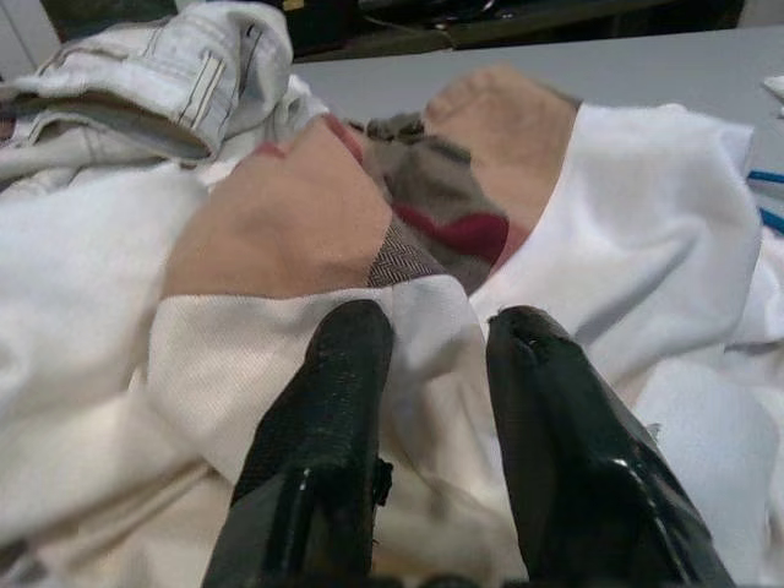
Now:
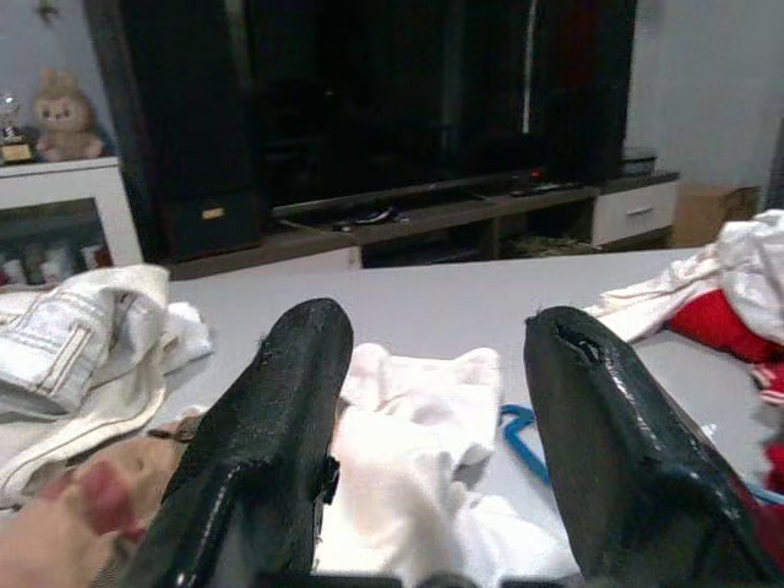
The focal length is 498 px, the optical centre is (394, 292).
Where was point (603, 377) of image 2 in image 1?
on the gripper
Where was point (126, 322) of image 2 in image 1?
[254, 63]
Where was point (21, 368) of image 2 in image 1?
[160, 94]
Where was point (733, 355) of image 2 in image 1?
out of view
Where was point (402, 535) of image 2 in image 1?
[684, 237]
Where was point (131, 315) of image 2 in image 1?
[259, 54]
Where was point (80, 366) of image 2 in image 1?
[217, 101]
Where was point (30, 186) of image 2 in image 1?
out of view
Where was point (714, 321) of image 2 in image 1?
out of view
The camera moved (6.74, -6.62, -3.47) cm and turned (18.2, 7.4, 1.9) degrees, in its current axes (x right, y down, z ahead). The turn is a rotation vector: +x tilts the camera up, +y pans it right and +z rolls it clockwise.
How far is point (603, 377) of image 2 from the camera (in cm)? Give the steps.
Match in image 1: it moves with the camera, so can't triangulate
Estimated depth: about 7.1 cm
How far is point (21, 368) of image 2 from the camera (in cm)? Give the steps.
Match in image 1: (160, 94)
Lens distortion: small
Without the rotation = (160, 94) rotated by (-18.2, -7.4, -1.9) degrees = (92, 263)
Disparity in y = 263 - 368 = -105 px
Pixels from centre = 263 - 292 = -29 px
Depth = (focal length * move down - pixels from centre * move ahead) / disparity = (498 * (-6.62) - (-29) * (-3.47)) / (-105) = (-3296.76 - 100.63) / (-105) = -3397.39 / (-105) = 32.4 cm
